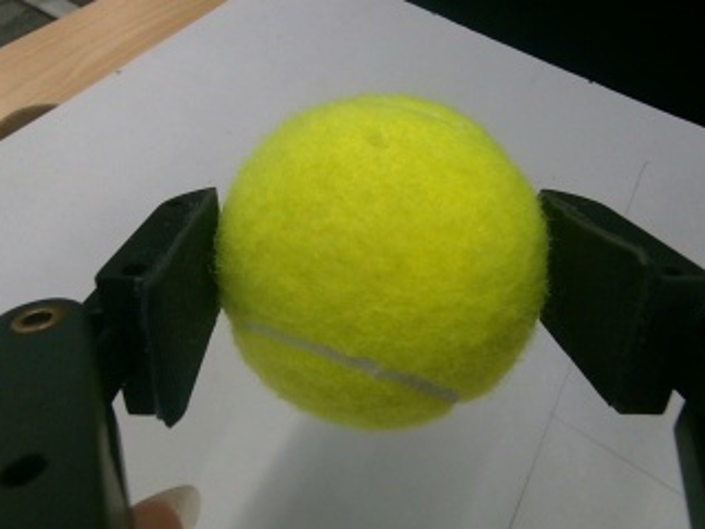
Prompt: In this image, is the tennis ball located at (380, 258) narrower than 0.03 m?
Response: No.

